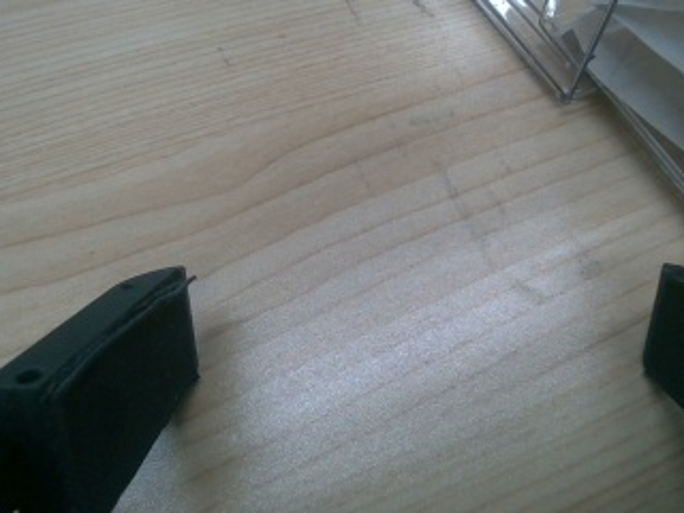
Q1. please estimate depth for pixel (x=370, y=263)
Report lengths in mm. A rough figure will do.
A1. ~113 mm

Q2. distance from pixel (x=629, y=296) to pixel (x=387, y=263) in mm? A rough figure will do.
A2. ~58 mm

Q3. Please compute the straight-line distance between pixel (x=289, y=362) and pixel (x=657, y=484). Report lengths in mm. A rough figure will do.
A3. ~80 mm

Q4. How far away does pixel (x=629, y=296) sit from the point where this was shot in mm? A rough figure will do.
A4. ~106 mm

